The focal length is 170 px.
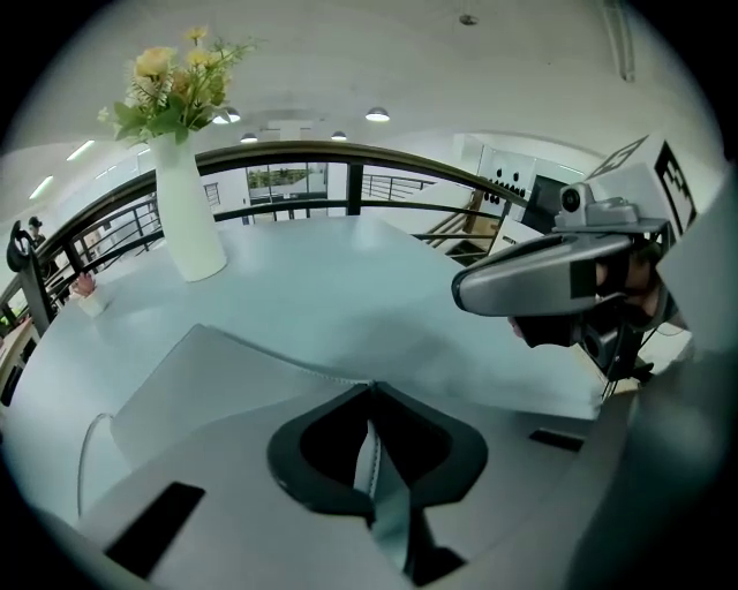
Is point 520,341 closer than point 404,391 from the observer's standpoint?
No

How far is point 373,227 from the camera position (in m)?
0.519

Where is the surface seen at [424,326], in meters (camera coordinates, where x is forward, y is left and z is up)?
(0.203, -0.067, -0.036)

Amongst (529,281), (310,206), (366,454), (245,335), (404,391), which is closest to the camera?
(529,281)

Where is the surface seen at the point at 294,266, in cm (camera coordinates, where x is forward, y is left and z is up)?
(28.5, 13.0, 5.2)

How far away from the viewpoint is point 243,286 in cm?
22.8

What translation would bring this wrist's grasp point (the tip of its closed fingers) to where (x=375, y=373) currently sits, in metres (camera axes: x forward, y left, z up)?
(0.040, 0.003, -0.017)

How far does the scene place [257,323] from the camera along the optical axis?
179 mm

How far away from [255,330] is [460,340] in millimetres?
235

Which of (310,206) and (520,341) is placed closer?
(520,341)

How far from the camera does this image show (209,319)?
170 mm

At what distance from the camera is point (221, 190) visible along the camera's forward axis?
4.029 metres

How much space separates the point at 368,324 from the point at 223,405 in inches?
6.27

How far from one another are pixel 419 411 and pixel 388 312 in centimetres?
15.2

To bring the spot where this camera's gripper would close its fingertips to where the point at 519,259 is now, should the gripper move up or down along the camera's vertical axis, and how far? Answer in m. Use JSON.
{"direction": "up", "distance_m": 0.073}

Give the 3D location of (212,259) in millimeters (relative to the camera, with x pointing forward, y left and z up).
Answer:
(237, 270, 64)

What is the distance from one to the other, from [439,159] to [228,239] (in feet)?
15.472

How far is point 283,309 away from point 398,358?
0.482 ft

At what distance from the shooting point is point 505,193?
3.312 feet

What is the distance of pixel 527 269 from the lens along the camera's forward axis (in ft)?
0.220

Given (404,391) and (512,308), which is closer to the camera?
(512,308)

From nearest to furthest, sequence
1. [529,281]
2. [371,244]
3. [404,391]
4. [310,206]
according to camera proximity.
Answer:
[529,281]
[404,391]
[371,244]
[310,206]

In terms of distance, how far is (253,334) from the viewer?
0.541ft

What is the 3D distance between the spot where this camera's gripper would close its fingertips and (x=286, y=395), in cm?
7.6

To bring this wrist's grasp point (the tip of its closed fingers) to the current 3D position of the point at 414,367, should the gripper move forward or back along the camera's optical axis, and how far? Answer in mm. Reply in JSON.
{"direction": "forward", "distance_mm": 49}

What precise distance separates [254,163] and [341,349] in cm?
69.2

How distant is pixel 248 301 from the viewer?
0.205m
